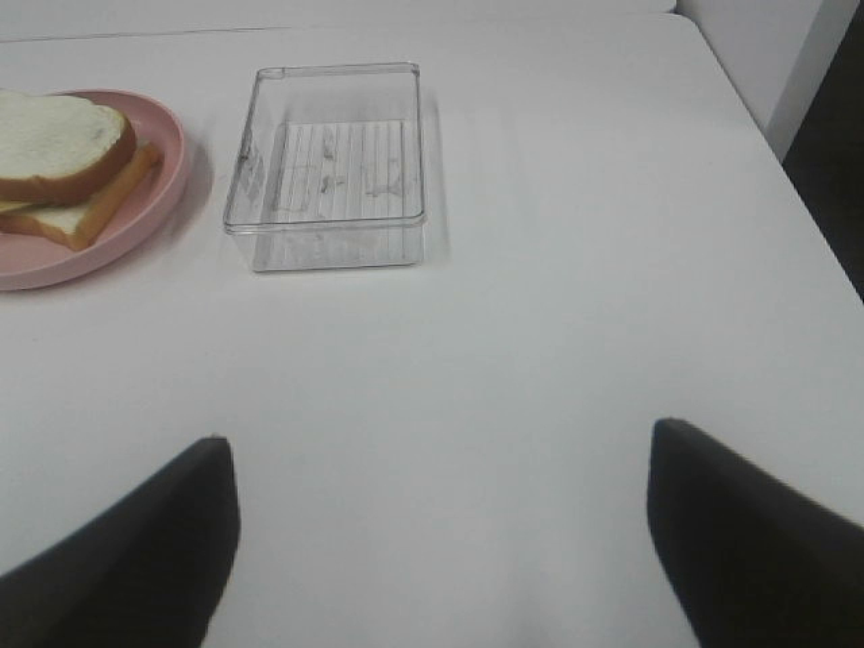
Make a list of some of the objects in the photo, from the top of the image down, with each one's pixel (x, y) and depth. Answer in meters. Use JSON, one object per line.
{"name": "sandwich", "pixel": [68, 164], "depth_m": 0.474}
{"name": "clear plastic basket", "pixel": [328, 172], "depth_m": 0.546}
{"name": "pink plate", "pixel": [26, 261], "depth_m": 0.486}

